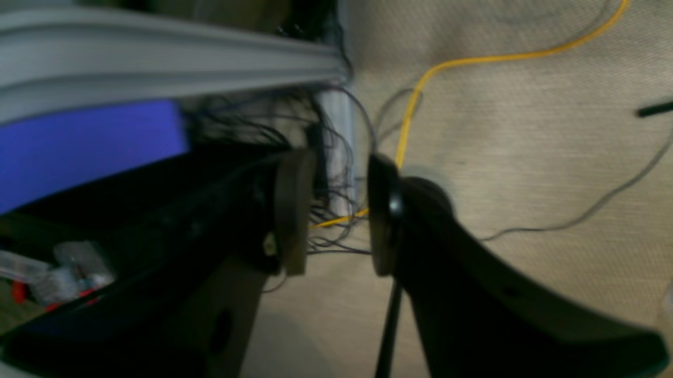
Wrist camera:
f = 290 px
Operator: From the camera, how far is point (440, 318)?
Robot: 2.8in
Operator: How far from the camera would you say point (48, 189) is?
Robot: 6.2in
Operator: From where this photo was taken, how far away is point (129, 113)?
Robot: 7.6in
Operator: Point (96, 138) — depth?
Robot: 6.9in
